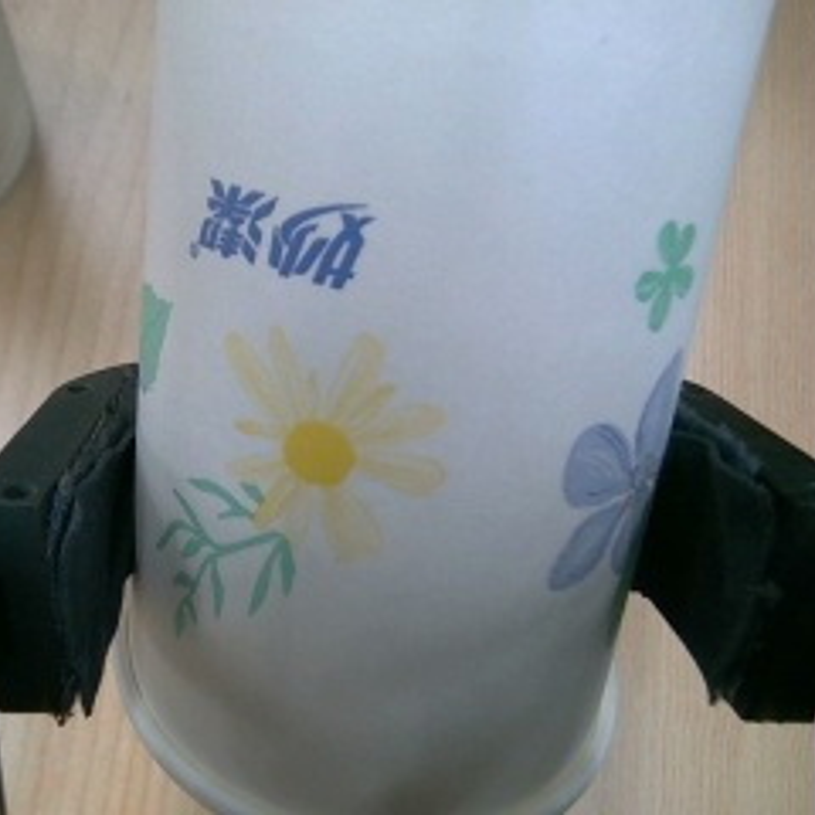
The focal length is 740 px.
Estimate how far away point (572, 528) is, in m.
0.072
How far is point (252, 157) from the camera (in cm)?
6.3
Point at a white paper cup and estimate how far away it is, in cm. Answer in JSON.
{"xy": [439, 161], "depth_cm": 5.8}
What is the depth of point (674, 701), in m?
0.198
